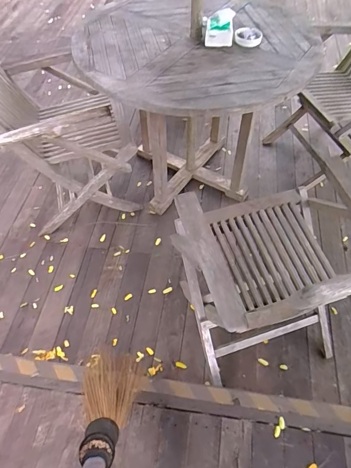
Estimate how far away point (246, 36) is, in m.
1.288
